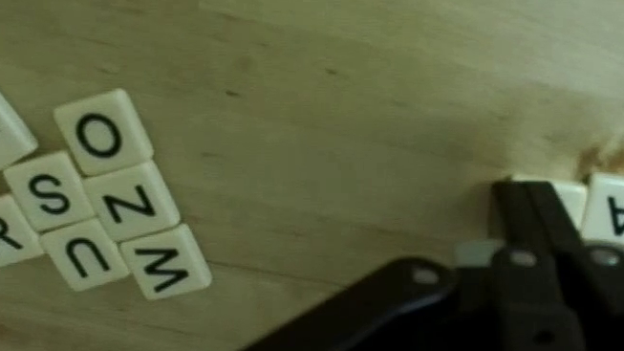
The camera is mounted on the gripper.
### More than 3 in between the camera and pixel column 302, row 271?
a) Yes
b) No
a)

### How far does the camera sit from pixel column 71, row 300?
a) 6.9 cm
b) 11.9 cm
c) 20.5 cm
c)

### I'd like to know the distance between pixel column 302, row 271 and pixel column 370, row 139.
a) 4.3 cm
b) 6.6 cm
a)

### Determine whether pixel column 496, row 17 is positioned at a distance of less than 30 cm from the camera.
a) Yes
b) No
a)

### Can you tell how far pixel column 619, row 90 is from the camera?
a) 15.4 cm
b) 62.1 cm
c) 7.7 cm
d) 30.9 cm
a)

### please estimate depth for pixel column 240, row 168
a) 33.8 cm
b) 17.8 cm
b)

